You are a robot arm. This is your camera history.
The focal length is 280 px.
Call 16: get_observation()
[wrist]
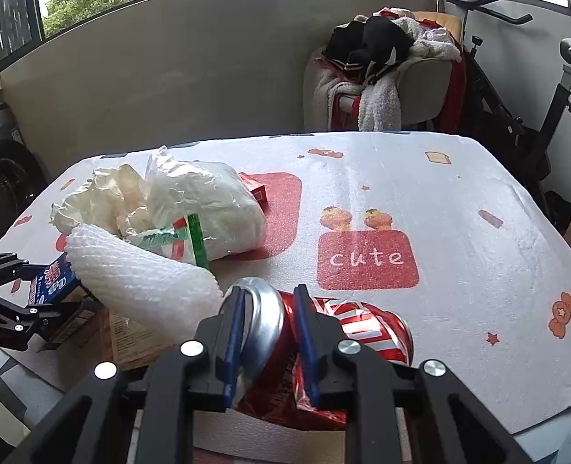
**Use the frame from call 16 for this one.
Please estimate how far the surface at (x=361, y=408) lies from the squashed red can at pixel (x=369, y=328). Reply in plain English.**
The real-world distance between the surface at (x=361, y=408) and the squashed red can at pixel (x=369, y=328) is approximately 0.058 m.

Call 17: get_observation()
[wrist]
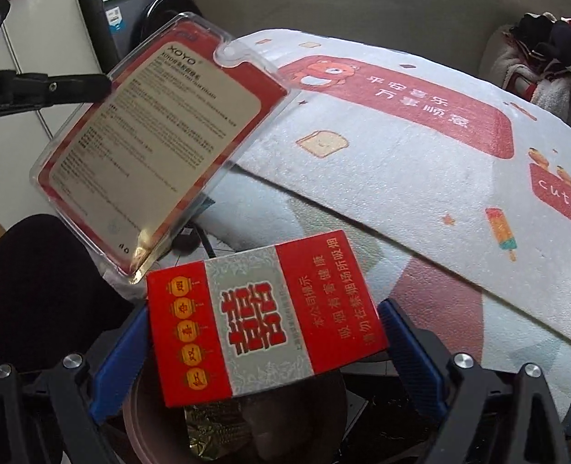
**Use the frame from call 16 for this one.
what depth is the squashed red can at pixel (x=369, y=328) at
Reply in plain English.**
The distance between the lens and the squashed red can at pixel (x=369, y=328) is 0.111 m.

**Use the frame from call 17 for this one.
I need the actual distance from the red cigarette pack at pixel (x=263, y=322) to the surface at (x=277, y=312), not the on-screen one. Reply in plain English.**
Taking depth into account, the red cigarette pack at pixel (x=263, y=322) and the surface at (x=277, y=312) are 0.006 m apart.

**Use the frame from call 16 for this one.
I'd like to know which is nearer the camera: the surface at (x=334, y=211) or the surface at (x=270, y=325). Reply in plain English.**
Checking the surface at (x=334, y=211) against the surface at (x=270, y=325), the one with less depth is the surface at (x=270, y=325).

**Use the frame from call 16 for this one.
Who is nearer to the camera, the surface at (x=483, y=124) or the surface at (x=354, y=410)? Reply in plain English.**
Between the surface at (x=354, y=410) and the surface at (x=483, y=124), the nearer to the camera turns out to be the surface at (x=354, y=410).

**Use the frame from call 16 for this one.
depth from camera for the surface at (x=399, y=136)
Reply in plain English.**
The surface at (x=399, y=136) is at a depth of 0.474 m.

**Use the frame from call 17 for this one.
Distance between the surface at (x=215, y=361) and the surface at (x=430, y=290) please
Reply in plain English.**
The vector from the surface at (x=215, y=361) to the surface at (x=430, y=290) has a length of 0.139 m.

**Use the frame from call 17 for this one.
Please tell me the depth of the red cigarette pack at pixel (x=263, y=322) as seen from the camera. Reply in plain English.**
The distance between the lens and the red cigarette pack at pixel (x=263, y=322) is 0.098 m.

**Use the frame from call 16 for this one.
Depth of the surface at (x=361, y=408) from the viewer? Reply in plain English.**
The surface at (x=361, y=408) has a depth from the camera of 0.056 m.

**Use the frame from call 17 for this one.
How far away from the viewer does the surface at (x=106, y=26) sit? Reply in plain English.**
The camera is separated from the surface at (x=106, y=26) by 0.518 m.

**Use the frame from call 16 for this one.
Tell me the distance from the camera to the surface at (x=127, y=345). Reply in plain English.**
The depth at the surface at (x=127, y=345) is 0.191 m.

